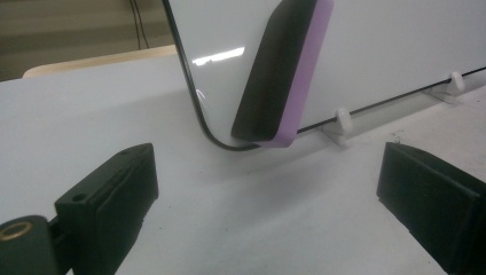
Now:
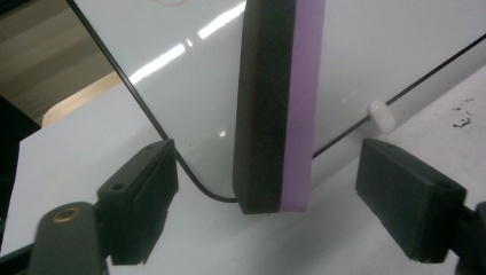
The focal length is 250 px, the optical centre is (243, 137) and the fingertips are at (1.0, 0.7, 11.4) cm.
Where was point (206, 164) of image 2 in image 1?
[215, 112]
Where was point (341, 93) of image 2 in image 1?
[320, 94]
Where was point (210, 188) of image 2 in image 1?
[213, 132]
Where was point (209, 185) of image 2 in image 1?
[213, 128]
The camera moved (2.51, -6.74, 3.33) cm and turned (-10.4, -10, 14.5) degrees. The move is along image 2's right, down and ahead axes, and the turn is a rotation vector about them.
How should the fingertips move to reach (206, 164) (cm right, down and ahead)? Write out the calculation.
In image 1: (215, 112)
Lens distortion: small
With the camera's turn undone = (215, 112) rotated by (10.4, 10, -14.5) degrees = (247, 68)
Shift in y = 68 - 164 = -96 px
Pixels from centre = 68 - 137 = -69 px
Depth = (focal length * move down - pixels from centre * move ahead) / shift = (250 * (-6.74) - (-69) * 3.33) / (-96) = (-1685 - (-229.77)) / (-96) = -1455.23 / (-96) = 15.2 cm
Right of the camera = (x - centre x) * depth / focal length = (206 - 243) * 15.2 / 250 = -2.2 cm
Down from the camera = (y - centre y) * depth / focal length = (164 - 137) * 15.2 / 250 = 1.6 cm
From the fingertips = (right, down, depth) - fingertips = (-2.2, 1.6, 15.2) - (1.0, 0.7, 11.4) = (-3.2, 0.9, 3.8) cm
Would the fingertips close on that exact spot? no
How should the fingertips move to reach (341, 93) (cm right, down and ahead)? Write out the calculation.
In image 1: (320, 94)
Lens distortion: small
With the camera's turn undone = (320, 94) rotated by (10.4, 10, -14.5) degrees = (355, 14)
Shift in y = 14 - 93 = -79 px
Pixels from centre = 14 - 137 = -123 px
Depth = (focal length * move down - pixels from centre * move ahead) / shift = (250 * (-6.74) - (-123) * 3.33) / (-79) = (-1685 - (-409.59)) / (-79) = -1275.41 / (-79) = 16.1 cm
Right of the camera = (x - centre x) * depth / focal length = (341 - 243) * 16.1 / 250 = 6.3 cm
Down from the camera = (y - centre y) * depth / focal length = (93 - 137) * 16.1 / 250 = -2.8 cm
From the fingertips = (right, down, depth) - fingertips = (6.3, -2.8, 16.1) - (1.0, 0.7, 11.4) = (5.3, -3.5, 4.7) cm
Would the fingertips close on that exact spot? no
